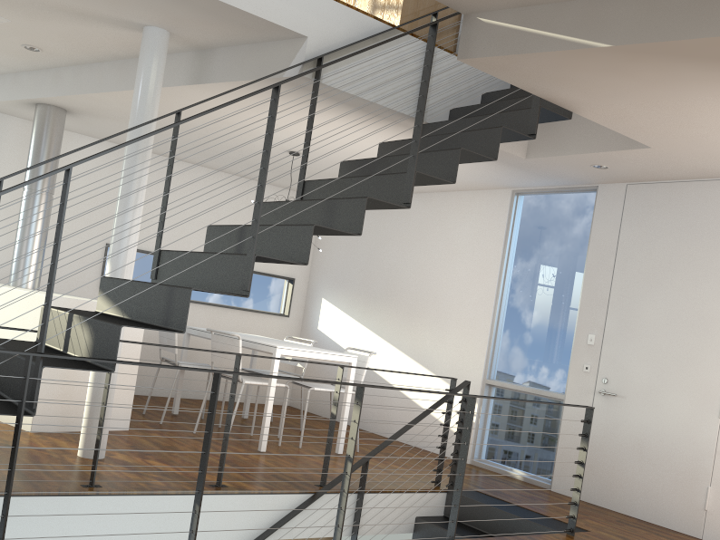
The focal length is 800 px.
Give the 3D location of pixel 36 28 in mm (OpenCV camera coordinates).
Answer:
(-1924, -1434, 4827)

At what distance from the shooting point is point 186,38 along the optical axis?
4.60 meters

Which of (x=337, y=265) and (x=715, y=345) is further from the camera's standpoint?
(x=337, y=265)

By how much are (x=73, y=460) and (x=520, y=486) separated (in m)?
3.07

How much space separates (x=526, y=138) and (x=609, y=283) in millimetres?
1931

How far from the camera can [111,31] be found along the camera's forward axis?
15.3ft

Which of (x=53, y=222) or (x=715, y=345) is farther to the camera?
(x=53, y=222)

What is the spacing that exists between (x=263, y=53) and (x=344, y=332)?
380 centimetres

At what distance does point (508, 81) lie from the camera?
12.7ft

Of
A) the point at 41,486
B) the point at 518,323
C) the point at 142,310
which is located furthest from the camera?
the point at 518,323

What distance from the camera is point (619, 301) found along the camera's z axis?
18.0 feet

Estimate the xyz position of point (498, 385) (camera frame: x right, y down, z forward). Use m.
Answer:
(1.07, 0.90, 6.21)

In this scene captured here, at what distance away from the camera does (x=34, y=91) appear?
5.77 m

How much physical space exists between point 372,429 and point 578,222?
2661mm

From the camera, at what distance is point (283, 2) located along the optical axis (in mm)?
4181

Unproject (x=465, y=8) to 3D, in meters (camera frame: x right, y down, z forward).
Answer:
(0.46, -1.15, 3.63)

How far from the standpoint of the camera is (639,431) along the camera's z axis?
5204 millimetres

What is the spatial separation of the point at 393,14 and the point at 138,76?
1489 millimetres

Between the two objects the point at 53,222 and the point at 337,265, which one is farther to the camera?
the point at 337,265

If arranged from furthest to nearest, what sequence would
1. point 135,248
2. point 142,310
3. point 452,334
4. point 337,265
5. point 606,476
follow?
point 337,265, point 452,334, point 606,476, point 135,248, point 142,310

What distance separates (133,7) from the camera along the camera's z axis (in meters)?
4.23

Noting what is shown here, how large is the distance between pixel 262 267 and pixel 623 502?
422 cm

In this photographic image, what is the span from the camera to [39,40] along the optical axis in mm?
5055
